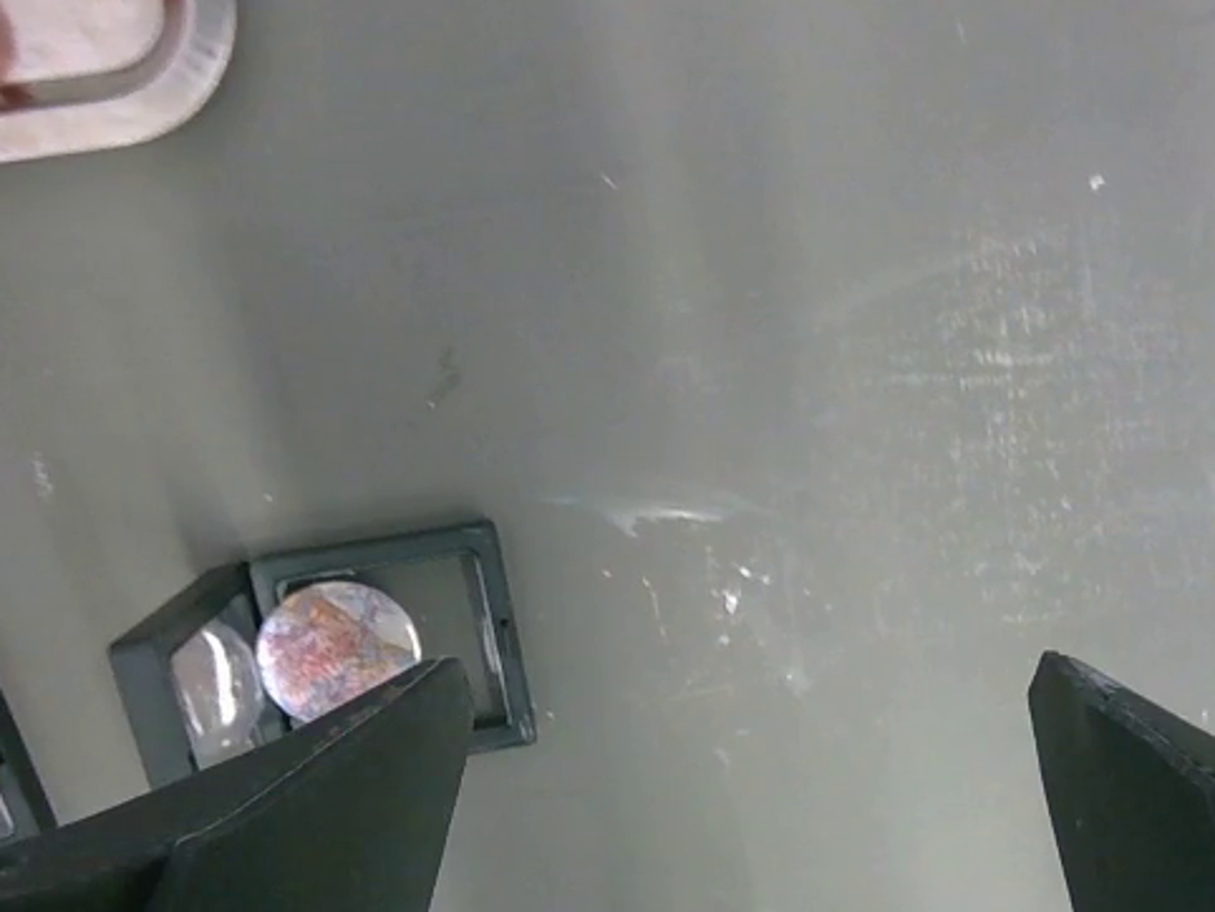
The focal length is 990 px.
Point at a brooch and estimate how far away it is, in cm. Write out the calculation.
Position in the image: (336, 648)
Edge pixels: (261, 679), (398, 605)
Apparent size = √((398 - 261)² + (679 - 605)²) = 156 px
Physical size ≈ 4.4 cm
Depth = focal length × physical size / apparent size = 990 × 4.4 / 156 = 27.9 cm
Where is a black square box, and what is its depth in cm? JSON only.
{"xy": [482, 631], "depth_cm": 29.5}
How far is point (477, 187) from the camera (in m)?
0.268
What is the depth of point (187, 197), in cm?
25.8
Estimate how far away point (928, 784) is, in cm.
33.7
